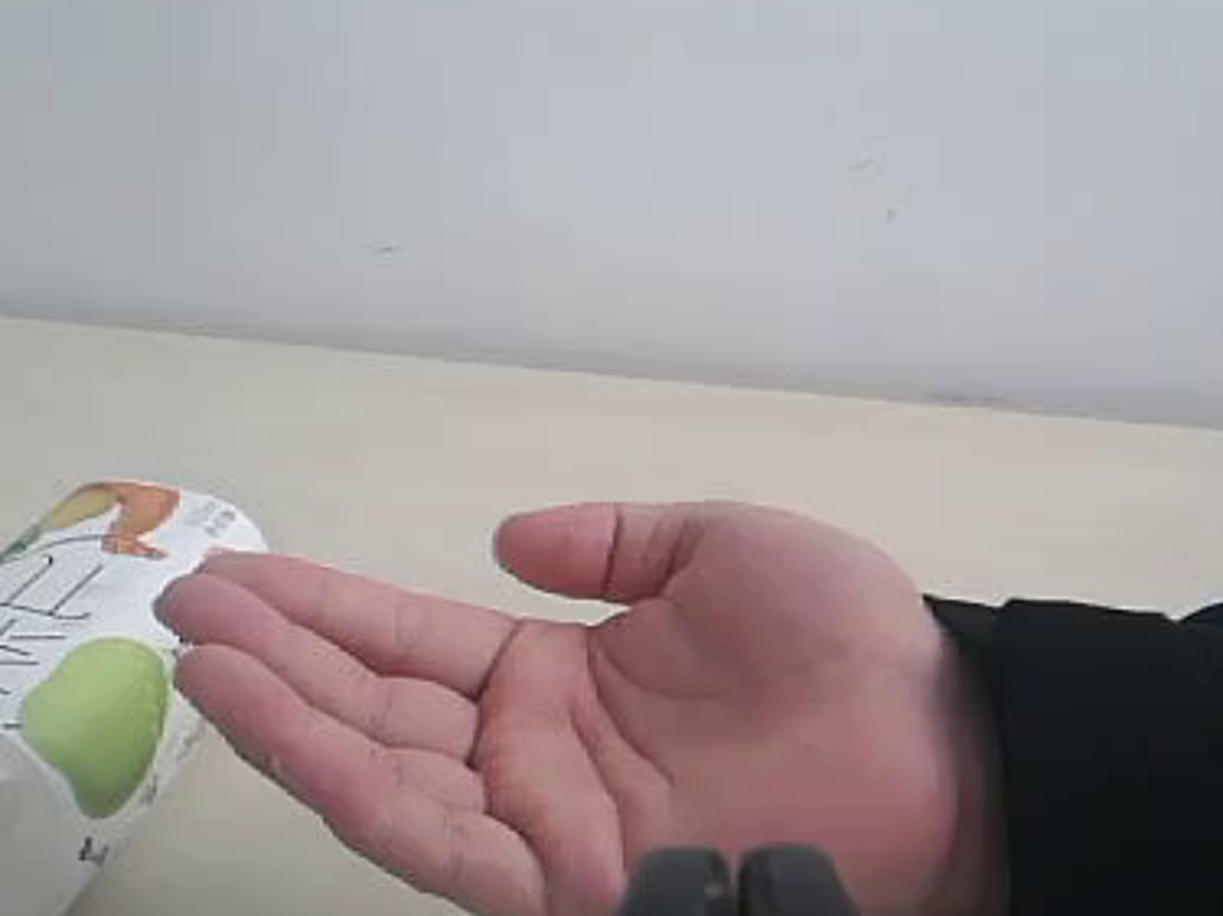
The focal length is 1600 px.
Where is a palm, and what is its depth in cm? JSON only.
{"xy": [771, 695], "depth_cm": 27.4}
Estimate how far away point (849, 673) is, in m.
0.272
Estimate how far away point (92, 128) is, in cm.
63.2
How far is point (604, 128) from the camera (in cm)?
63.2
